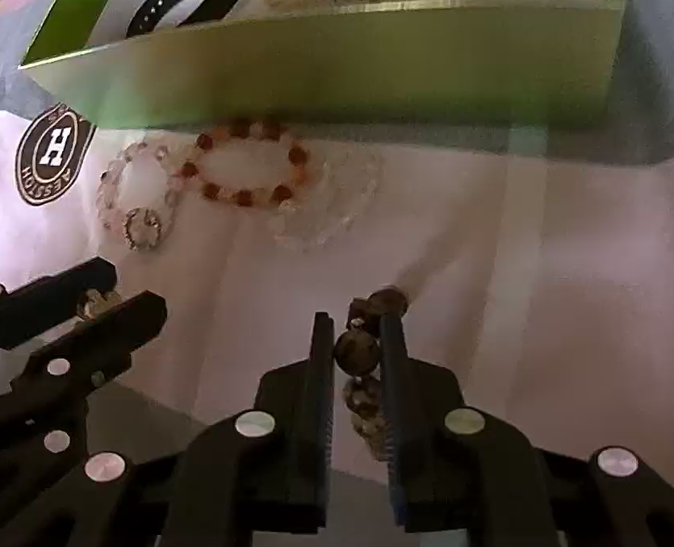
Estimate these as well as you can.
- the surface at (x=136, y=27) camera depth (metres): 0.27
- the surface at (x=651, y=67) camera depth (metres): 0.17
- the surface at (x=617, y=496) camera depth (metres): 0.06
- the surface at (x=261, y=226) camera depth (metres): 0.21
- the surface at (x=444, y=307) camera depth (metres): 0.18
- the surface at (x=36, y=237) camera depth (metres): 0.27
